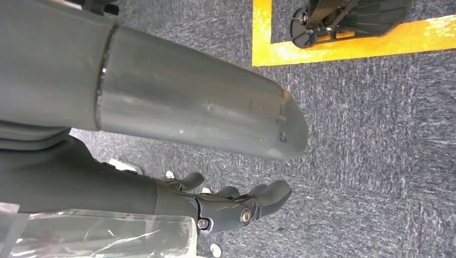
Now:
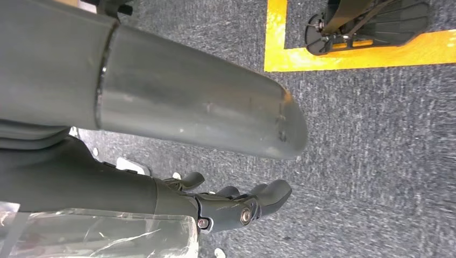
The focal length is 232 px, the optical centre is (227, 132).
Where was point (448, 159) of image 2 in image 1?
[428, 143]
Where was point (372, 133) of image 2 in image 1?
[358, 122]
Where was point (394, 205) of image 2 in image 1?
[381, 190]
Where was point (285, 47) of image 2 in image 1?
[272, 41]
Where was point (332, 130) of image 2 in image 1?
[319, 120]
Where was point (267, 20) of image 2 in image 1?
[253, 15]
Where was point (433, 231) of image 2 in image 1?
[418, 213]
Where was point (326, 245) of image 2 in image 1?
[318, 234]
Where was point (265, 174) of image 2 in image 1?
[257, 167]
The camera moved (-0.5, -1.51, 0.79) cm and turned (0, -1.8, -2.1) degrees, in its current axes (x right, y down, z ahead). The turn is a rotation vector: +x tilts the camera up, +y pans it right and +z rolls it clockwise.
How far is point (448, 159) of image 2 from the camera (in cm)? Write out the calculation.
Same point in image 1: (428, 143)
Lens distortion: small
With the camera's turn undone = (428, 143) rotated by (0, 1.8, 2.1) degrees = (441, 151)
Disparity in y = 151 − 159 = -8 px, too small to triangulate
Estimated depth ≈ 44.9 cm
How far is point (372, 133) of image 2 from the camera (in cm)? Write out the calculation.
Same point in image 1: (358, 122)
Lens distortion: small
With the camera's turn undone = (358, 122) rotated by (0, 1.8, 2.1) degrees = (368, 127)
Disparity in y = 127 − 133 = -6 px, too small to triangulate
Estimated depth ≈ 52.7 cm
